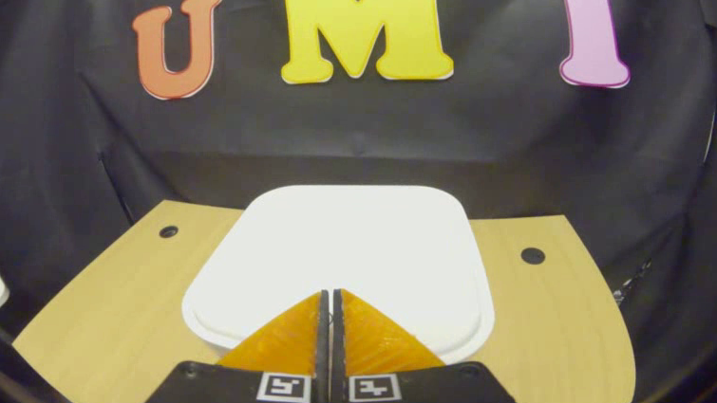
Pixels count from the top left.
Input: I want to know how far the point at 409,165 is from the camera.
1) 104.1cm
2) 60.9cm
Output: 2)
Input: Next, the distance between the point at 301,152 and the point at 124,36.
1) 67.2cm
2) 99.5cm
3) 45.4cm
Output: 1)
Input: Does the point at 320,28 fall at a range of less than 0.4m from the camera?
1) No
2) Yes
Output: 1)
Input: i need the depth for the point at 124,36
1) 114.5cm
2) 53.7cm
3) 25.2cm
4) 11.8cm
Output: 2)
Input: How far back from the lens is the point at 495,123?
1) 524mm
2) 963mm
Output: 1)
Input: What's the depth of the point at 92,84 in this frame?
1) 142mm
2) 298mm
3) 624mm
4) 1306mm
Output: 3)
